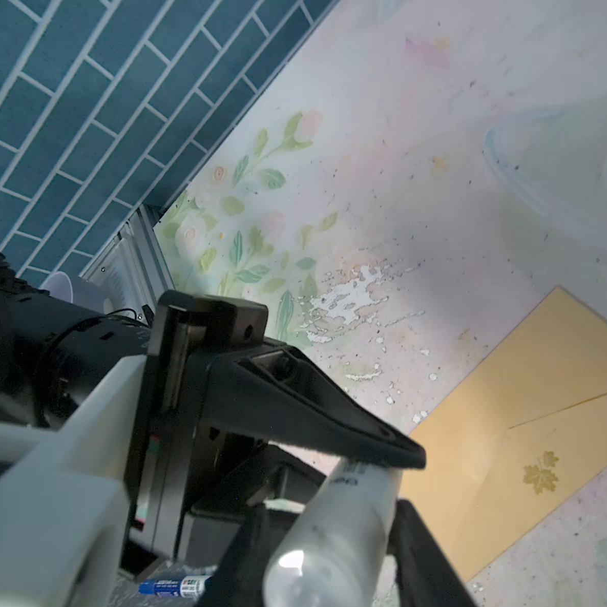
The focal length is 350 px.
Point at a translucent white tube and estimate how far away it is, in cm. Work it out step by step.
Position in the image: (338, 543)
Endpoints: (288, 531), (385, 554)
Size in the image = √((385 - 288)² + (554 - 531)²) = 100 px
Physical size ≈ 2.5 cm
Distance = focal length · physical size / size in the image = 350 · 2.5 / 100 = 8.8 cm
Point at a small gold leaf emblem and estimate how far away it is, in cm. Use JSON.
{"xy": [540, 474], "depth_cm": 27.8}
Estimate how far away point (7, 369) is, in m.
0.13
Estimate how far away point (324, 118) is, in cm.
44.7
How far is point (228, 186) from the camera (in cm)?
51.1
